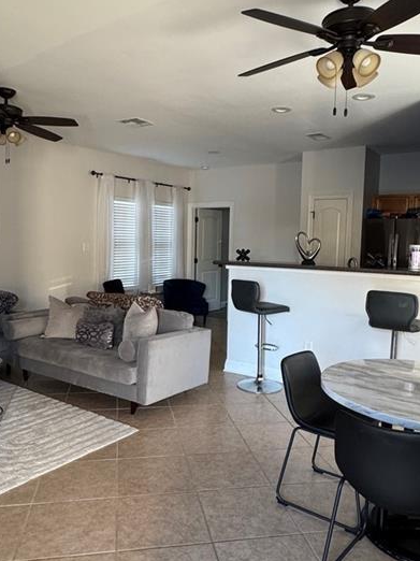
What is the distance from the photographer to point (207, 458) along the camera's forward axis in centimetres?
313

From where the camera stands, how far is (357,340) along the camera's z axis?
4.39 metres

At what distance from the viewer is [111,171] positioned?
22.6ft

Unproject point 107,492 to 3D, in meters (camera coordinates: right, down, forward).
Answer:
(-0.62, 1.28, 2.68)

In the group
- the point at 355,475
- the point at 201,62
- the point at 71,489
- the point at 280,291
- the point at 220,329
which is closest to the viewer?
the point at 355,475

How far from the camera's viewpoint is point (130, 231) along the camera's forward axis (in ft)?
23.7

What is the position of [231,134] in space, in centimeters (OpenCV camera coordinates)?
(27, -184, 555)

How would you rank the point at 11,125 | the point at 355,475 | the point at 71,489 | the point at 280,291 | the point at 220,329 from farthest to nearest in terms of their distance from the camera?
the point at 220,329 → the point at 280,291 → the point at 11,125 → the point at 71,489 → the point at 355,475

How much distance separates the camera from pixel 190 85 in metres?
3.73

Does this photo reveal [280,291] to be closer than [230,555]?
No

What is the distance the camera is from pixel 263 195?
25.6 ft

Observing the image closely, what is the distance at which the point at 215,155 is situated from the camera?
22.6 feet

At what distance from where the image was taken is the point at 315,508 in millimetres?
2581

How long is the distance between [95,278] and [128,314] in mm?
2816

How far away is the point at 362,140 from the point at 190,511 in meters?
5.02

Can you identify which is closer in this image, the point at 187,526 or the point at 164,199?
the point at 187,526

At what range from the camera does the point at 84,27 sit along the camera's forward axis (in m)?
2.71

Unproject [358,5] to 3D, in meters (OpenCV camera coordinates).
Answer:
(0.82, -1.52, 2.44)

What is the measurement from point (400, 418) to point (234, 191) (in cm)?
661

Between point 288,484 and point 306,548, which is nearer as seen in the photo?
point 306,548

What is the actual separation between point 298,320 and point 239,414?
1.28 meters

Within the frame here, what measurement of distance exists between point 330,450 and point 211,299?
591 cm

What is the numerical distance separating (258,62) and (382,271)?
213cm
